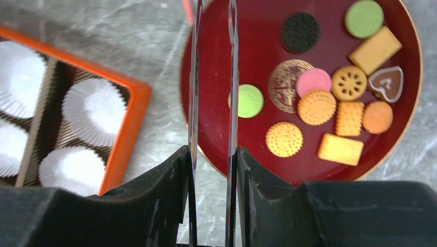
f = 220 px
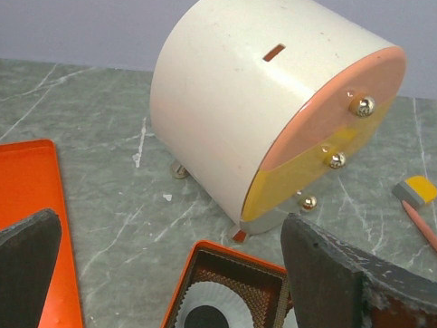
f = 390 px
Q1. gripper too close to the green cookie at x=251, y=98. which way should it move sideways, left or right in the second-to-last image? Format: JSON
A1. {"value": "left"}

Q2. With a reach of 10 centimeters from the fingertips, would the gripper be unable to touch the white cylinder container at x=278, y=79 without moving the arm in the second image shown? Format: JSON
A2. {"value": true}

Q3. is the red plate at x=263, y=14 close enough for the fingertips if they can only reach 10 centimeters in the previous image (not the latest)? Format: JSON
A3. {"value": false}

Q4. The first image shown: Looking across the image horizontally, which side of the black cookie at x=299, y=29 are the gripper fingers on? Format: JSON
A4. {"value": "left"}

